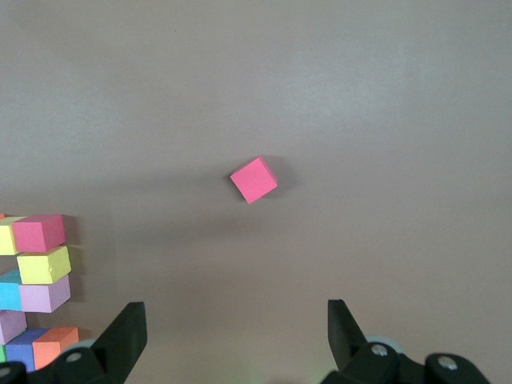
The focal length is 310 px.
Question: If the arm is centered on the yellow block at pixel column 40, row 268 and needs to be centered on the pink block at pixel column 254, row 179, does it move left or right in the camera view?
Options: left | right
Answer: right

Question: If the pink block at pixel column 254, row 179 were nudged slightly to the left in the image, would the gap between it and the yellow block at pixel column 40, row 268 in the photo shrink?
Options: no | yes
Answer: yes

Question: To push the red-pink block at pixel column 38, row 232 off the farther of the photo's left and right edges, which side of it do I poke, right or left?
Options: right | left
Answer: left

